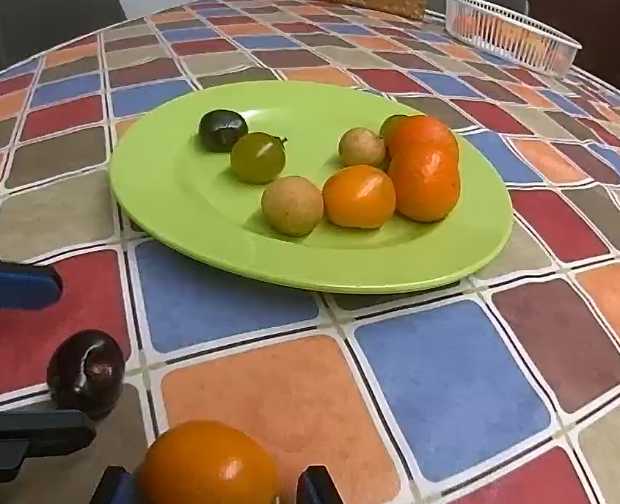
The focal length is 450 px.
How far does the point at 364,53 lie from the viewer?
0.507m

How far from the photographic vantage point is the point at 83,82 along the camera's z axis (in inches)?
15.16

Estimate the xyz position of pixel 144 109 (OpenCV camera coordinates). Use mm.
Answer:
(-122, -116, 326)

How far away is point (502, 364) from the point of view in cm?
17.6

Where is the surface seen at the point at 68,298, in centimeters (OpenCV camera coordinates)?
(-10.1, 1.7, 17.2)

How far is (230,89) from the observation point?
0.309 meters

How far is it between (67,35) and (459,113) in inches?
37.70

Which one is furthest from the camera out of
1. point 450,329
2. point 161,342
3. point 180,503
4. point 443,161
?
point 443,161

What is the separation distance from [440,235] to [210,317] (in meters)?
0.114

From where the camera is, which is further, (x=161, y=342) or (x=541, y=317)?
(x=541, y=317)

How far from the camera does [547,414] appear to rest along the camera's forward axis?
0.159 meters

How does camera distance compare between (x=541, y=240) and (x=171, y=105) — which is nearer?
(x=541, y=240)

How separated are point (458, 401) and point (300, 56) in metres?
0.411

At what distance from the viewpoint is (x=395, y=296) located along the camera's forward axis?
0.196m

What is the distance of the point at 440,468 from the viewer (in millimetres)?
137

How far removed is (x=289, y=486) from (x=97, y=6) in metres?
1.224

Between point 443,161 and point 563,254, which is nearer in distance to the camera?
point 443,161

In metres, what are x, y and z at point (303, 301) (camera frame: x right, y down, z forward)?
(-0.003, 0.020, 0.186)

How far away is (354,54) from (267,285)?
0.402 meters

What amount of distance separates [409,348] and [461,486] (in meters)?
0.058

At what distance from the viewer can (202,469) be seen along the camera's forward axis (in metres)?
0.100

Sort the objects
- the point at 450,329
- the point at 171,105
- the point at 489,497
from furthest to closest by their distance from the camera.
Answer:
1. the point at 171,105
2. the point at 450,329
3. the point at 489,497

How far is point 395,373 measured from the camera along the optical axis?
0.164 m
